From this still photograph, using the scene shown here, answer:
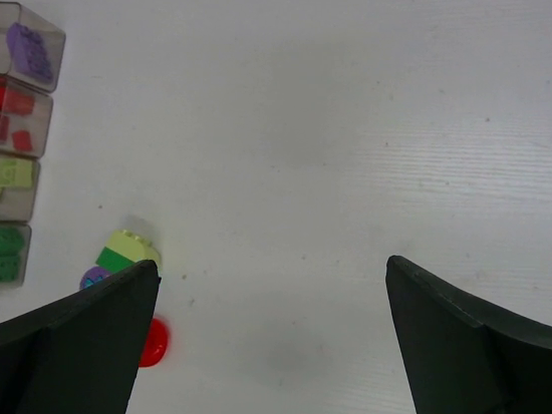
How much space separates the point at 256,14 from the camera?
16.02 inches

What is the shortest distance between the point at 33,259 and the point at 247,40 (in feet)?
1.149

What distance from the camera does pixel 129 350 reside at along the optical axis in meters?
0.123

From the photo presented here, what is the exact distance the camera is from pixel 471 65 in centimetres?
34.5

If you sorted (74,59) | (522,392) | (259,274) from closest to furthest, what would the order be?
(522,392) → (259,274) → (74,59)

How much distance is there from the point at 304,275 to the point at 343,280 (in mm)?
37

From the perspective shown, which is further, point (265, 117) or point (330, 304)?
point (265, 117)

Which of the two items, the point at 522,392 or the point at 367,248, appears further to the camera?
the point at 367,248

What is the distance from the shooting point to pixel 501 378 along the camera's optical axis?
0.068m

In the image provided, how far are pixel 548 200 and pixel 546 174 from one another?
0.072ft

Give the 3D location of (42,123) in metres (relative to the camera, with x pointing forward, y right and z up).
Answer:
(0.466, -0.272, 0.097)

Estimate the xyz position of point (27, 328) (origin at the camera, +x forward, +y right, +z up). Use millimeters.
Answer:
(85, -53, -26)

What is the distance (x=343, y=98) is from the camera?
1.233 ft

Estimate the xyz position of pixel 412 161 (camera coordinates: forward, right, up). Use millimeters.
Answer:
(355, 123, 41)

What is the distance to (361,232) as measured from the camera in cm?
36.3

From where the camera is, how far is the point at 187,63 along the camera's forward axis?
0.426m

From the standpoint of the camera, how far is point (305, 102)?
0.386 meters

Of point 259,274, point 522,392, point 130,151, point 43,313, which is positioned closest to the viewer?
point 522,392

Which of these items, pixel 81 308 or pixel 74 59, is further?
pixel 74 59

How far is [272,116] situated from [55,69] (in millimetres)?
278

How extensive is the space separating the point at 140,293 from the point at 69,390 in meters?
0.045

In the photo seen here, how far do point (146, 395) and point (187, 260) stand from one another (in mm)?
153

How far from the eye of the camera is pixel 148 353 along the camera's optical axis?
1.313 ft
